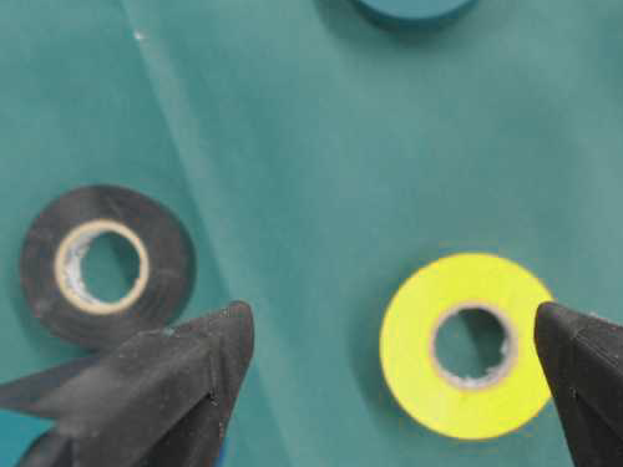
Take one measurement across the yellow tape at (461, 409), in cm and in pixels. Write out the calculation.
Physical size ≈ 7.5 cm
Opposite edges: (462, 437), (467, 254)
Size in pixels = √((467 - 462)² + (437 - 254)²) = 183 px
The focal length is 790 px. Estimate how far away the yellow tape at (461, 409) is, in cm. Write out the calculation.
Distance from the camera = focal length × physical size / size in pixels = 790 × 7.5 / 183 = 32.4 cm
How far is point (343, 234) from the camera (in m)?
0.342
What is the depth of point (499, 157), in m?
0.342
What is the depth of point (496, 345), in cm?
34.2
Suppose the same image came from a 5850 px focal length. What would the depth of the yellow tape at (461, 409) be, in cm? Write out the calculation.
Distance from the camera = focal length × physical size / size in pixels = 5850 × 7.5 / 183 = 239.8 cm
